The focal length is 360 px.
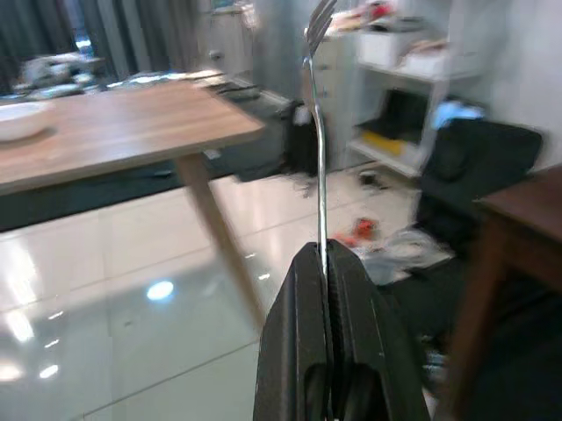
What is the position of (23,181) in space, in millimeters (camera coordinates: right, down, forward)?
(-384, -35, 525)

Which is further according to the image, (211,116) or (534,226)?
(211,116)

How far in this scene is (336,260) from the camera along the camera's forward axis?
89 millimetres

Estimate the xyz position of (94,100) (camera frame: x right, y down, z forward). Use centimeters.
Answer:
(-52.3, -29.5, 99.0)

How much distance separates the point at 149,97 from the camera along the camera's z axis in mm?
962

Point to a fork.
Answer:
[318,123]

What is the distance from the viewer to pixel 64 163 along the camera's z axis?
568mm

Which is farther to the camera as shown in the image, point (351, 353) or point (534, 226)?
point (534, 226)

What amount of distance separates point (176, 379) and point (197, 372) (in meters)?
0.054

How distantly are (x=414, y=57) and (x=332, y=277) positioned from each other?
1.592 metres

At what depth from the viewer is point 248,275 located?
893 mm

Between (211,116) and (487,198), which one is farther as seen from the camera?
(211,116)

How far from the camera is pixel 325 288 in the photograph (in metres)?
0.081

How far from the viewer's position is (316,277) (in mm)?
84

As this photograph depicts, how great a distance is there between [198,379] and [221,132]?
671mm

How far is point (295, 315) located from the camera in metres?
0.073

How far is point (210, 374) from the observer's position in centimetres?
95.5

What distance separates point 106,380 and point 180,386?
0.209 meters
